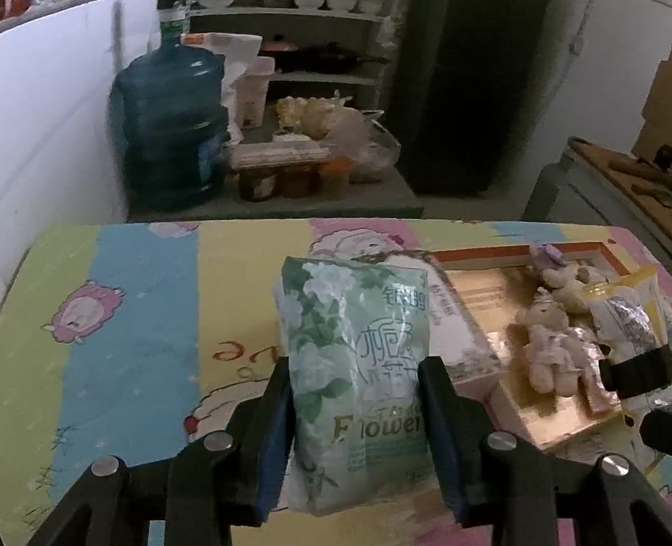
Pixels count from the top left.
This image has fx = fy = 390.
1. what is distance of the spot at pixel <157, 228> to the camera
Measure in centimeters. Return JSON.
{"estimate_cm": 41.6}
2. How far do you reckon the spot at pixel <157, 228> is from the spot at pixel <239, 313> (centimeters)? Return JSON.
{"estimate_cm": 16.7}
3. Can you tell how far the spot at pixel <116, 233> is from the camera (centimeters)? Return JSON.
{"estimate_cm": 40.3}
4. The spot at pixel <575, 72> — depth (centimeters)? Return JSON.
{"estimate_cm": 150.9}
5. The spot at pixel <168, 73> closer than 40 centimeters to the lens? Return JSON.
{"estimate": false}
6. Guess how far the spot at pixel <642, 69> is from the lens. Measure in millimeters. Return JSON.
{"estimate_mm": 1125}
